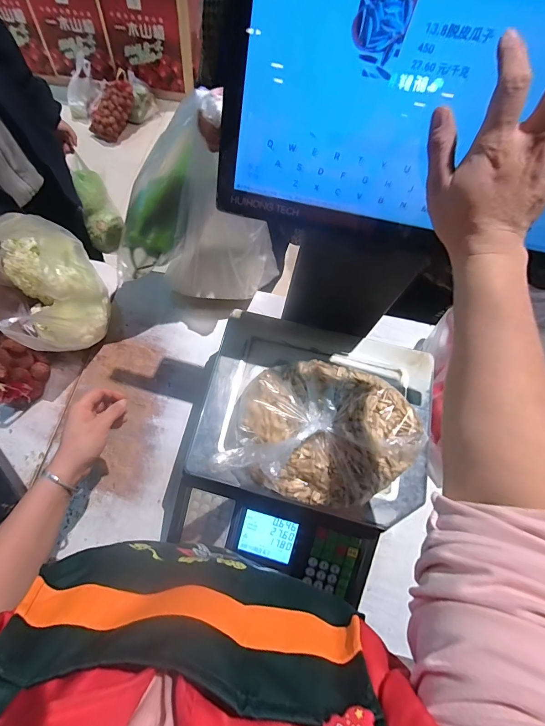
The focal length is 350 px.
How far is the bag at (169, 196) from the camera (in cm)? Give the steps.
Opposite edges: (197, 88), (156, 267)
Physical span ≈ 29.9 cm
Span in the image = √((197 - 156)² + (267 - 88)²) = 184 px
Depth = focal length × physical span / span in the image = 350 × 29.9 / 184 = 56.9 cm
